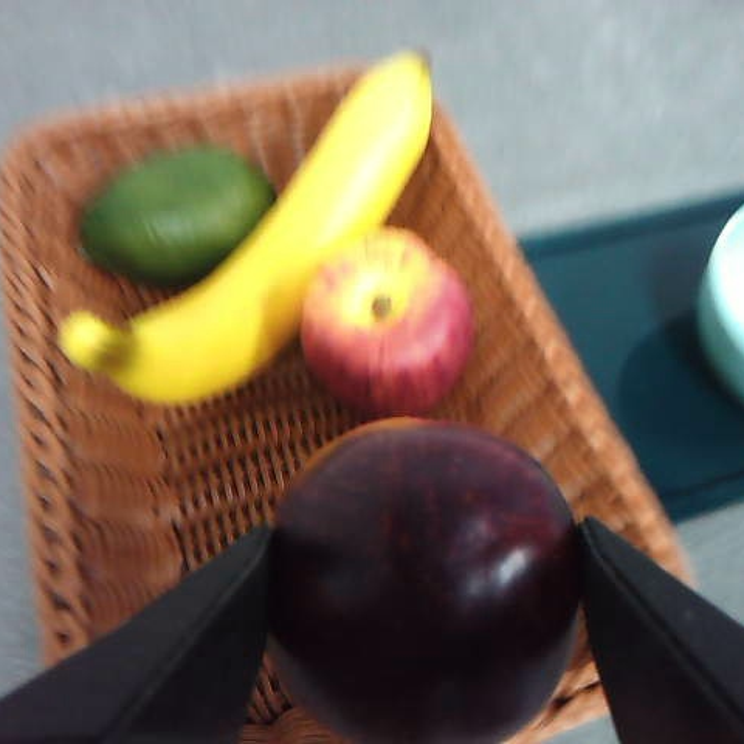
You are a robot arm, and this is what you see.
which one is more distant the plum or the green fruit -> The green fruit
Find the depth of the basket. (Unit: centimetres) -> 23.6 cm
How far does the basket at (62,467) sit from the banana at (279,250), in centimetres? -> 11.8 cm
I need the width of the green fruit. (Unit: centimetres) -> 7.5 cm
